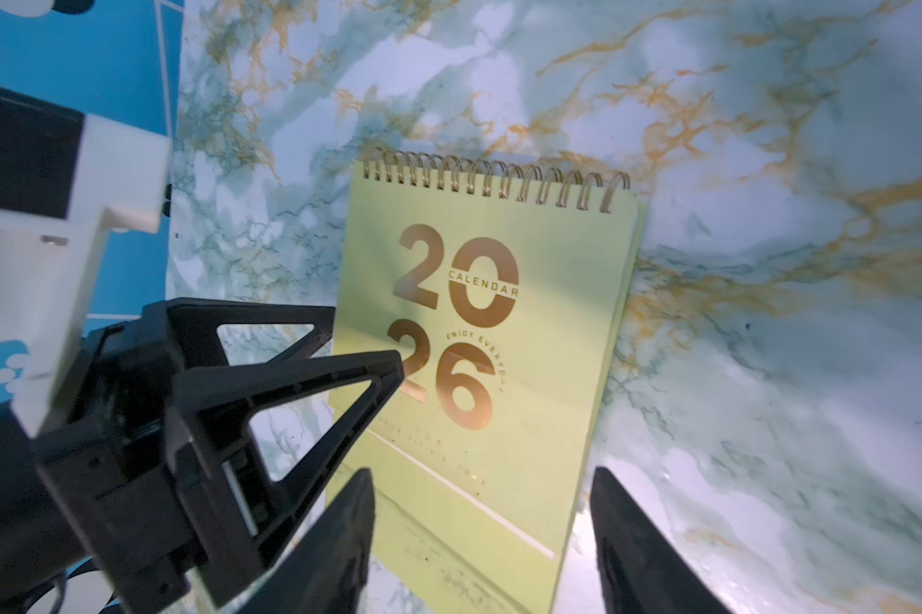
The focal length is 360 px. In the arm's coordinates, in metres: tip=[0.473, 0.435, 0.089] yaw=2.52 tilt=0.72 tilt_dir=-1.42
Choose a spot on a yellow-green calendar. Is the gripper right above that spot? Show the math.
Yellow-green calendar: pixel (490, 255)
Where the gripper would land: (561, 412)
Error right in the picture ≈ -0.034 m
Error up in the picture ≈ 0.064 m
Picture right, in the arm's axes = (cos(yaw), sin(yaw)) = (cos(2.52), sin(2.52)) = (-0.813, 0.582)
Picture up, in the arm's axes = (-sin(yaw), cos(yaw)) = (-0.582, -0.813)
Move = error right · picture right + error up · picture up = -0.034 · (-0.813, 0.582) + 0.064 · (-0.582, -0.813) = (-0.010, -0.072) m
New position = tip + move = (0.473, 0.435) + (-0.010, -0.072) = (0.463, 0.363) m
Distance to move = √((-0.010)² + (-0.072)²) = 0.073 m
Lined up (within 0.02 m)? 0.073 ≥ 0.02, so no
